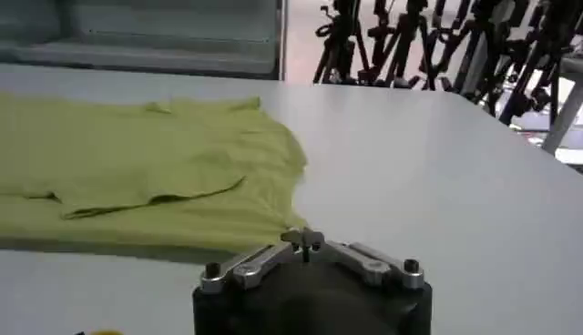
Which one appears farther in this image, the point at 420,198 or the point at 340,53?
the point at 340,53

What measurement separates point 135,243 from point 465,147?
426mm

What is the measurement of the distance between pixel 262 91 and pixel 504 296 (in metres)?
0.49

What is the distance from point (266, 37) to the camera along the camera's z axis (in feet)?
4.45

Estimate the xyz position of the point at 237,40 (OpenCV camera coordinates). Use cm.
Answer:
(-26.0, -59.7, 135.1)

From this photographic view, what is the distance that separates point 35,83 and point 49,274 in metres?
0.52

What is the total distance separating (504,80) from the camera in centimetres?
120.2

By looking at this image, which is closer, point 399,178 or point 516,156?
point 399,178

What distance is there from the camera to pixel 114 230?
0.764 feet

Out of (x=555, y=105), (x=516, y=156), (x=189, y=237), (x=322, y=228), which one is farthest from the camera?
(x=555, y=105)

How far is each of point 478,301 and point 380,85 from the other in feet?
3.68

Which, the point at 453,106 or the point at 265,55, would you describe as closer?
the point at 453,106

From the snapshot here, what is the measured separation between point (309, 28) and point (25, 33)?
3.598ft

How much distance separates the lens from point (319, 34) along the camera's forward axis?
1306 millimetres

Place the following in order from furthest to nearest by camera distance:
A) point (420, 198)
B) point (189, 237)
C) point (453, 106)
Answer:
1. point (453, 106)
2. point (420, 198)
3. point (189, 237)

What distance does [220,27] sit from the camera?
133.2cm

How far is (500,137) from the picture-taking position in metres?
0.47

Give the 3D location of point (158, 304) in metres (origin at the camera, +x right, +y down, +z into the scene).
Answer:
(-0.088, 0.085, 0.194)

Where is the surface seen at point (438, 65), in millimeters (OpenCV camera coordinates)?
(640, -483, 1337)

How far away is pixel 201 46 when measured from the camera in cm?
121.8

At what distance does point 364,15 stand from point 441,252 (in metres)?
1.14

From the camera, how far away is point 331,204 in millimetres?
300

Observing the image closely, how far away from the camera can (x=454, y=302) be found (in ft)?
0.70
